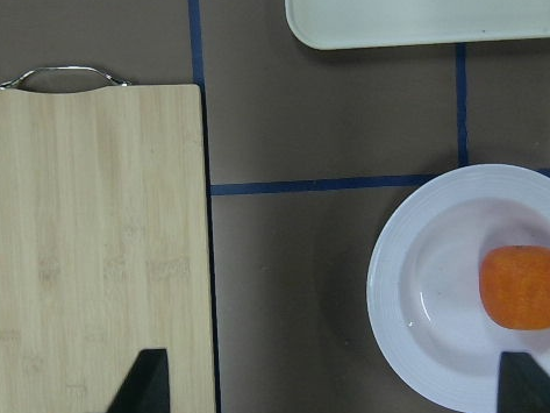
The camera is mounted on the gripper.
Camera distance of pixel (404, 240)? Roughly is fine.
~48 centimeters

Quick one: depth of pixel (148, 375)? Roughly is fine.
~14 centimeters

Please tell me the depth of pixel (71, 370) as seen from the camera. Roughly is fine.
~49 centimeters

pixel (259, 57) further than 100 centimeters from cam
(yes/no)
no

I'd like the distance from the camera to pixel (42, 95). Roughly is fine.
~47 centimeters

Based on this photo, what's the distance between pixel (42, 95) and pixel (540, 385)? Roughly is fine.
~46 centimeters

